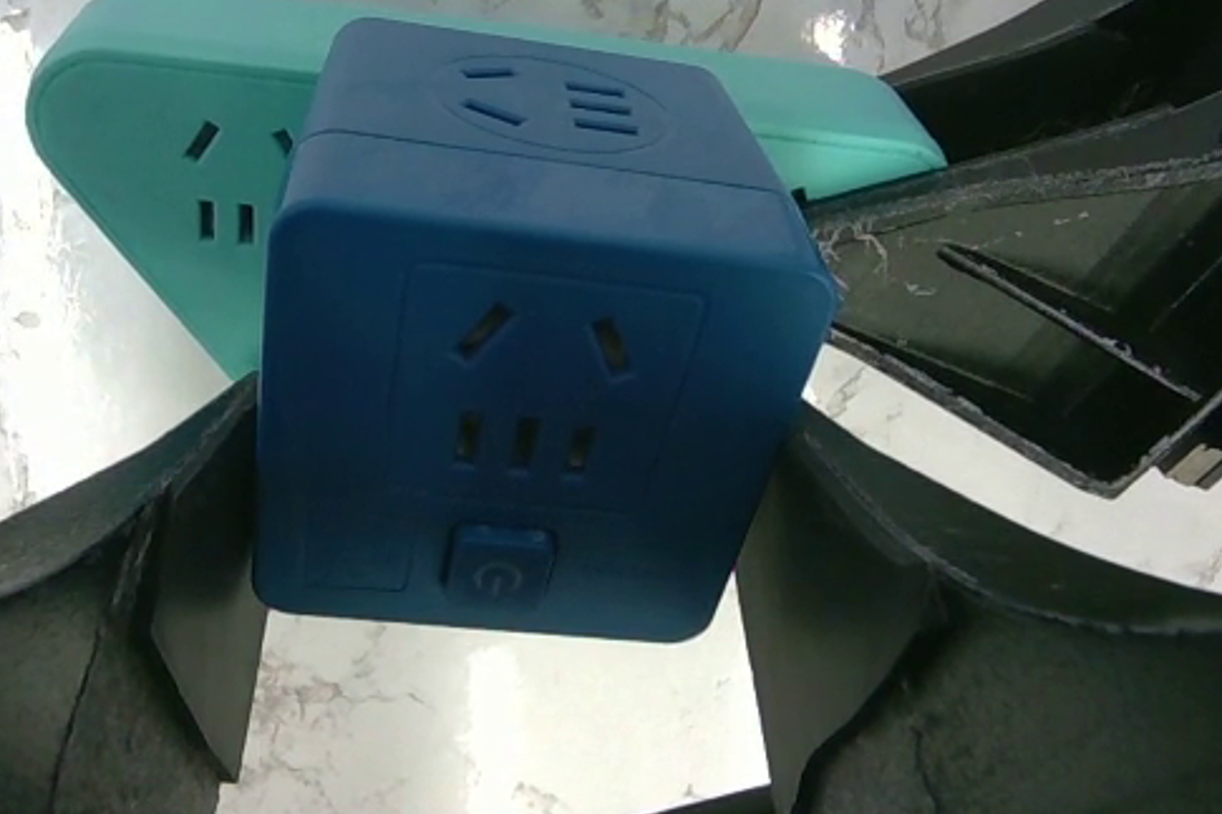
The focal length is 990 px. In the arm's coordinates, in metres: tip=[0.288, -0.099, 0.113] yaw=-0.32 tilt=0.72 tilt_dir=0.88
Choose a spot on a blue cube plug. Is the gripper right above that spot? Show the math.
Blue cube plug: at (550, 298)
Where the gripper would land: (506, 386)
Offset right in the image ≈ -0.008 m, ignoring height (the point only appears right of the landing spot because of the viewpoint)
Offset up in the image ≈ 0.025 m
Image right, in the arm's axes = (cos(yaw), sin(yaw)) = (cos(-0.32), sin(-0.32)) = (0.949, -0.315)
Image up, in the arm's axes = (-sin(yaw), cos(yaw)) = (0.315, 0.949)
Move = offset right × image right + offset up × image up = -0.008 × (0.949, -0.315) + 0.025 × (0.315, 0.949) = (0.000, 0.026) m
New position = tip + move = (0.288, -0.099) + (0.000, 0.026) = (0.288, -0.073) m
Distance to move = √(0.000² + 0.026²) = 0.026 m
Lined up (within 0.02 m)? 0.026 ≥ 0.02, so no
